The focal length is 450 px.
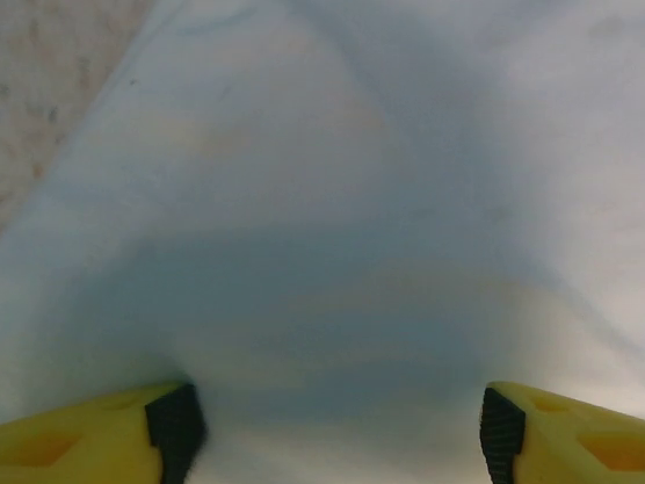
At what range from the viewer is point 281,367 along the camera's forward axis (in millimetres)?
96

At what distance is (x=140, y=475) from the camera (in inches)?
2.92

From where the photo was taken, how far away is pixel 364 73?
9.4 centimetres

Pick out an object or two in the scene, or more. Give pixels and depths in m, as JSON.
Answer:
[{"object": "white t-shirt", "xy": [371, 170], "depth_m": 0.096}]

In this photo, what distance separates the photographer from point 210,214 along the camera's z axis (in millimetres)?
91

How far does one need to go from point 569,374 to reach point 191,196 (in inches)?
3.78

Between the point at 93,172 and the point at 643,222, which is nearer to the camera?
the point at 93,172

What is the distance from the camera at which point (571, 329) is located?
107 mm

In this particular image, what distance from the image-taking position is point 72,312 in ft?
0.288

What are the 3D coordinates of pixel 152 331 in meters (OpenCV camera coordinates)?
(-0.034, 0.018, 0.091)

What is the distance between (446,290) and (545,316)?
26 mm

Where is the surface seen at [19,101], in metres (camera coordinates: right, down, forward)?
(-0.057, -0.026, 0.083)

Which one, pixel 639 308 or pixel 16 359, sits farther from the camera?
pixel 639 308

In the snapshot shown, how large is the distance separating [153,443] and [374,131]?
73mm

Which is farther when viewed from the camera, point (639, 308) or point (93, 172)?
point (639, 308)

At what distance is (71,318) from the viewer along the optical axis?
88 mm

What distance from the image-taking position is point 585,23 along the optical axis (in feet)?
0.331
